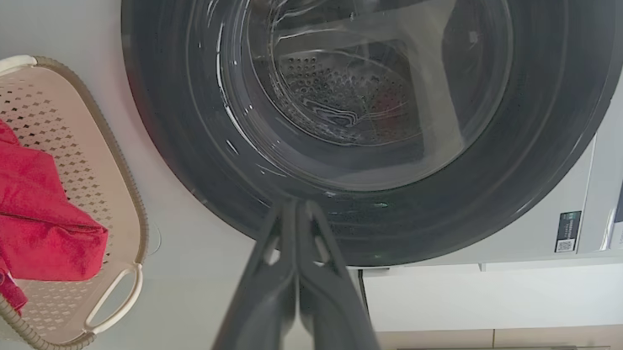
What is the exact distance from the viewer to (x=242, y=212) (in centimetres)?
48.0

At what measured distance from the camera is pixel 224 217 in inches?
18.98

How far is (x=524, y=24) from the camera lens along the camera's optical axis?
382mm

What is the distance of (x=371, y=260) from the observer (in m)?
0.493

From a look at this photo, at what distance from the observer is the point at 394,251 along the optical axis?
0.490 m

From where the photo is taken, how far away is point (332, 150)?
0.501 m

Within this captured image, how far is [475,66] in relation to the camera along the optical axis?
0.423 meters

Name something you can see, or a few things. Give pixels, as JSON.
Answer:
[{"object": "door", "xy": [377, 47]}]

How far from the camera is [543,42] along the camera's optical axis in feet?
1.223

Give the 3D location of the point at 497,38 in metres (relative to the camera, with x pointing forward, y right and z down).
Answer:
(0.402, 0.181, -0.133)
